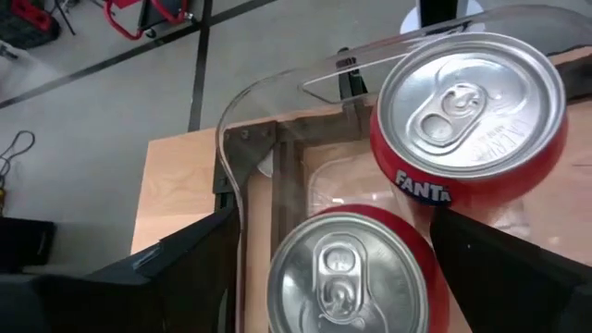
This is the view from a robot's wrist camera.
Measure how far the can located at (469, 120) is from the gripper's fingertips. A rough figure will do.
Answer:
2 in.
